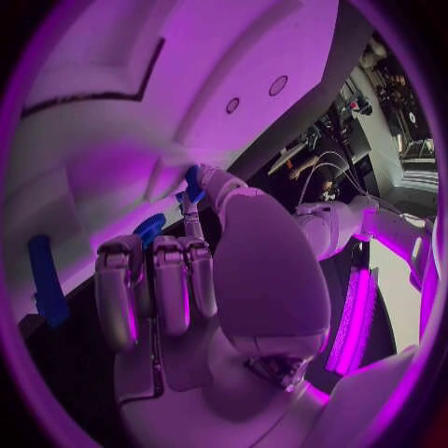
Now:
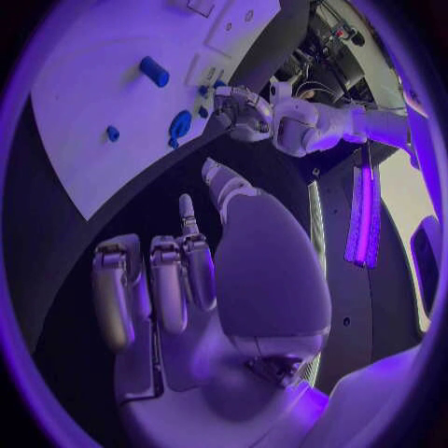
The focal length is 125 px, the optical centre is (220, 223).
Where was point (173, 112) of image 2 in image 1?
[133, 224]
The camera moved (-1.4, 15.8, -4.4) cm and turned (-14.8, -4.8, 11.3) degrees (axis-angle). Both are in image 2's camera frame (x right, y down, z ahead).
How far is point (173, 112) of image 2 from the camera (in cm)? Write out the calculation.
Same point in image 1: (133, 224)
Lens distortion: too large to triangulate
Depth by eye ≈ 19.7 cm
